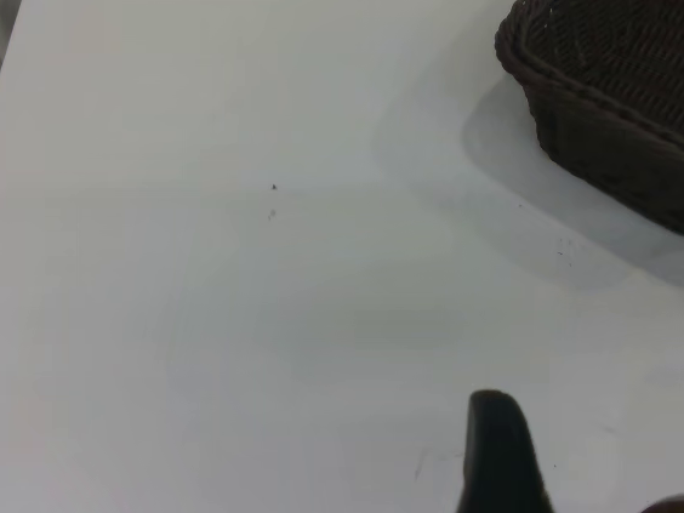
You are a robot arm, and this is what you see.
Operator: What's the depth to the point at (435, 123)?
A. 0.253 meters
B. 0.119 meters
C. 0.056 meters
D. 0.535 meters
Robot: D. 0.535 meters
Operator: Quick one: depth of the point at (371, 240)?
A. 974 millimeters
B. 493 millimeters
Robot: B. 493 millimeters
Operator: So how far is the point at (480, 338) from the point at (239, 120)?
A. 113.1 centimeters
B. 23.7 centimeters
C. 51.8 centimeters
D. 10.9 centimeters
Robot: B. 23.7 centimeters
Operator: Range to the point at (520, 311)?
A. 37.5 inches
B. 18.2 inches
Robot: B. 18.2 inches
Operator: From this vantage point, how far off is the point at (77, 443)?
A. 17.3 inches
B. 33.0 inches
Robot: A. 17.3 inches
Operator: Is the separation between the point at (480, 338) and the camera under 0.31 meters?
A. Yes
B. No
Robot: B. No
